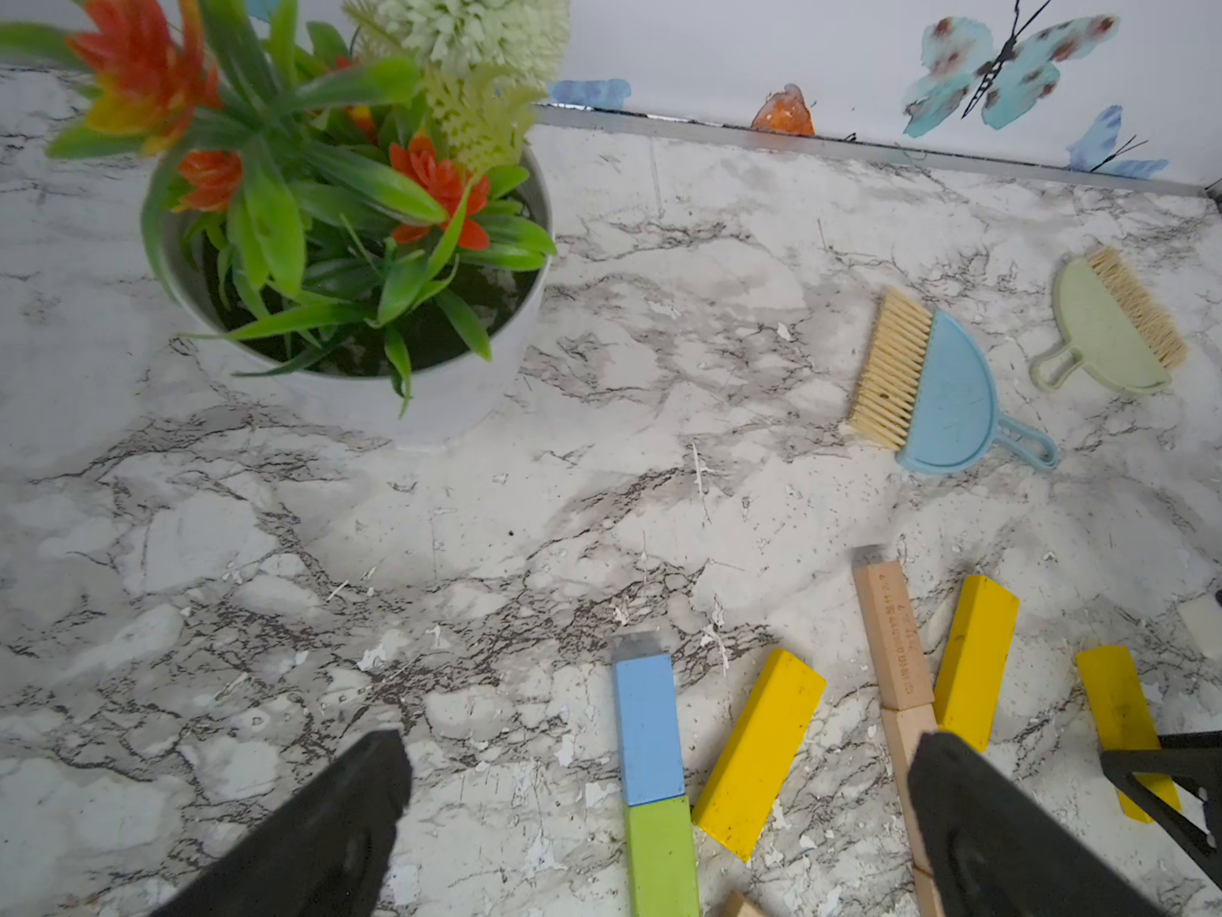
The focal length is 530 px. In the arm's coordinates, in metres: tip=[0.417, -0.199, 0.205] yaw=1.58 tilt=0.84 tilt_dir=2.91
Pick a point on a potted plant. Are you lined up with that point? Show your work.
Potted plant: at (350, 223)
Spot straight below the gripper: (557, 690)
Gap right in the image ≈ -0.073 m
Gap up in the image ≈ 0.110 m
Image right, in the arm's axes = (cos(yaw), sin(yaw)) = (cos(1.58), sin(1.58)) = (-0.009, 1.000)
Image up, in the arm's axes = (-sin(yaw), cos(yaw)) = (-1.000, -0.009)
Move = gap right · image right + gap up · image up = -0.073 · (-0.009, 1.000) + 0.110 · (-1.000, -0.009) = (-0.109, -0.074) m
Target = tip + move = (0.417, -0.199) + (-0.109, -0.074) = (0.308, -0.273) m
Distance to move = √((-0.109)² + (-0.074)²) = 0.132 m
Lined up (within 0.02 m)? 0.132 ≥ 0.02, so no
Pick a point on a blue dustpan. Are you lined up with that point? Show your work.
Blue dustpan: at (961, 421)
Spot straight below the gripper: (557, 690)
Gap right in the image ≈ 0.267 m
Gap up in the image ≈ 0.160 m
Image right, in the arm's axes = (cos(yaw), sin(yaw)) = (cos(1.58), sin(1.58)) = (-0.009, 1.000)
Image up, in the arm's axes = (-sin(yaw), cos(yaw)) = (-1.000, -0.009)
Move = gap right · image right + gap up · image up = 0.267 · (-0.009, 1.000) + 0.160 · (-1.000, -0.009) = (-0.162, 0.266) m
Target = tip + move = (0.417, -0.199) + (-0.162, 0.266) = (0.255, 0.067) m
Distance to move = √((-0.162)² + 0.266²) = 0.311 m
Lined up (within 0.02 m)? 0.311 ≥ 0.02, so no
